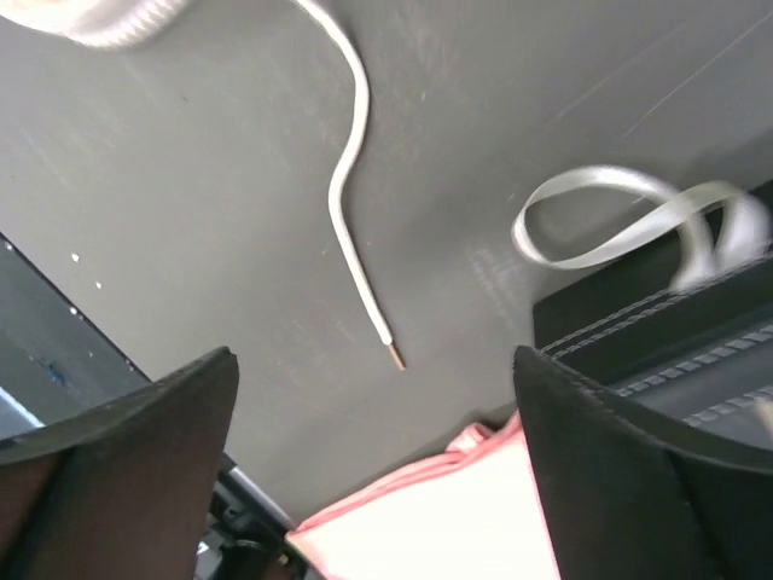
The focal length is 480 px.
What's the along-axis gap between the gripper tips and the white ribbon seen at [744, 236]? 4.1 centimetres
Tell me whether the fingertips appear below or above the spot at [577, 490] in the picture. Above
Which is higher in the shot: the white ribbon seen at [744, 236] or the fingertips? The white ribbon seen at [744, 236]
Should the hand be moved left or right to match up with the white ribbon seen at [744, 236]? Right
